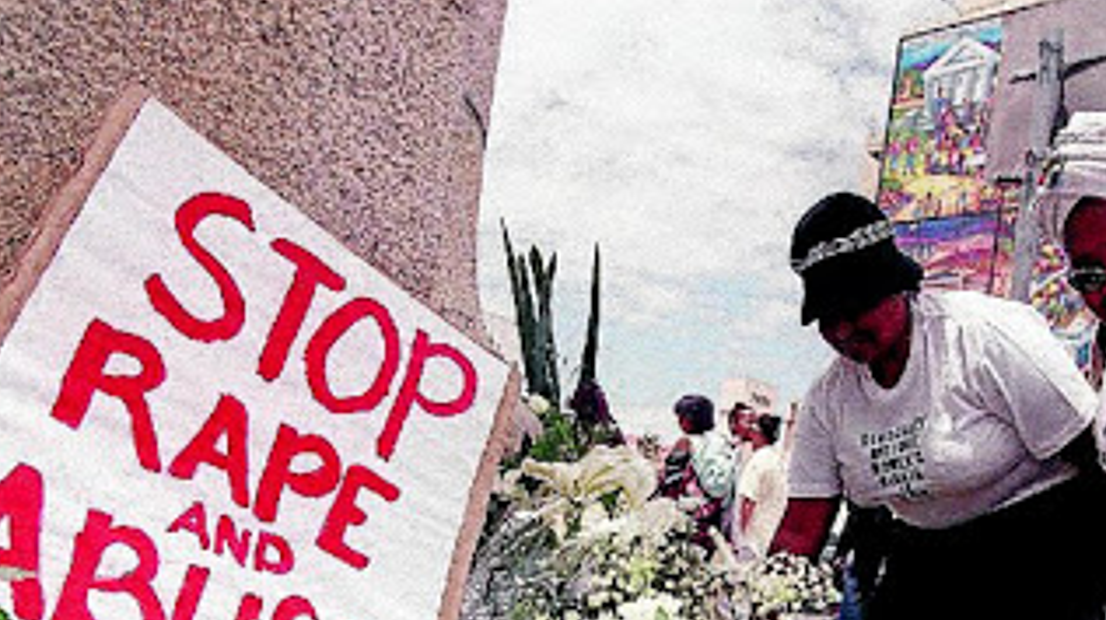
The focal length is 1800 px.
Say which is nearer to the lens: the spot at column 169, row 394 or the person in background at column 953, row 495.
The spot at column 169, row 394.
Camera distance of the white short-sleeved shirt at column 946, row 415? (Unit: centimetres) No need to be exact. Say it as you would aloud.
Three hundred nineteen centimetres.
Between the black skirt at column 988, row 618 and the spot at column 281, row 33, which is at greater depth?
The black skirt at column 988, row 618.
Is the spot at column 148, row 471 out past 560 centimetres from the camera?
Nope.
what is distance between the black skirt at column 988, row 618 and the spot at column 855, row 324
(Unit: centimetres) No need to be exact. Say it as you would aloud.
Sixty centimetres.
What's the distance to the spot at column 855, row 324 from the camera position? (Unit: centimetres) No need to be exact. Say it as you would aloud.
Three hundred sixteen centimetres.
